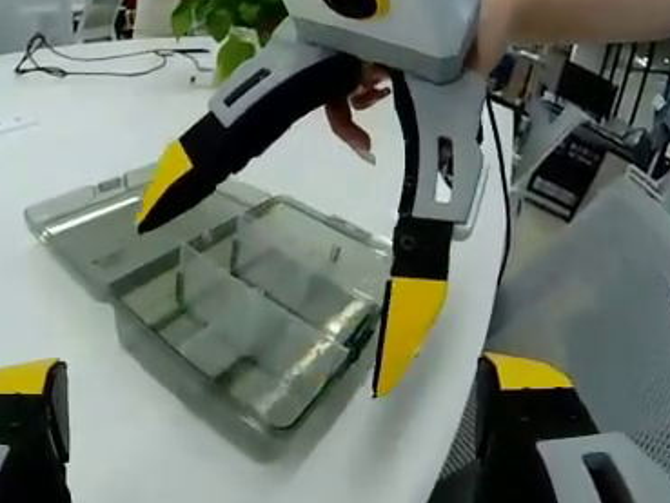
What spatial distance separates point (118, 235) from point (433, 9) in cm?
23.0

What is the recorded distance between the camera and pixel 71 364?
0.561 ft

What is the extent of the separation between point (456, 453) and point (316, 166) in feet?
1.196

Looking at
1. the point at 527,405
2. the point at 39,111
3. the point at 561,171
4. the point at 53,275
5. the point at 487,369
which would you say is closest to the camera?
the point at 527,405

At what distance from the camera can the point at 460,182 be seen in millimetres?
144

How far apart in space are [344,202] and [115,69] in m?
0.617

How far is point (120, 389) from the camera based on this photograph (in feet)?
0.566

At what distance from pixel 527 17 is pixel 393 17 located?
0.125 m

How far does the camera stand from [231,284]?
0.198 metres

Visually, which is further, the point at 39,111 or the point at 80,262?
the point at 39,111

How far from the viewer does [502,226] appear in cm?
47.4

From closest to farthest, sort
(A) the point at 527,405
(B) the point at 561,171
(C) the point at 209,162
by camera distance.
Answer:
(A) the point at 527,405 < (C) the point at 209,162 < (B) the point at 561,171

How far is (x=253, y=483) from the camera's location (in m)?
0.158

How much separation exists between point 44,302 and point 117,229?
0.241 ft

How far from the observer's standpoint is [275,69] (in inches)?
6.31

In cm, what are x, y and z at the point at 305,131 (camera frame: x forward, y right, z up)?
(57.2, -4.3, 18.5)

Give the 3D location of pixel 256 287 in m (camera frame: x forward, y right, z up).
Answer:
(0.269, -0.055, -0.026)

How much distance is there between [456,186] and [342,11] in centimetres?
7.8

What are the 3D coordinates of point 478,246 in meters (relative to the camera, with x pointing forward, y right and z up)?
(0.411, 0.162, 0.002)

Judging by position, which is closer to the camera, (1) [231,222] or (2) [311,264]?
(1) [231,222]

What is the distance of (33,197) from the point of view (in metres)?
0.265

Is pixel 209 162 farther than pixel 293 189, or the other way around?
pixel 293 189

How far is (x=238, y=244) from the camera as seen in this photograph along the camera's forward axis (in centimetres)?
26.5
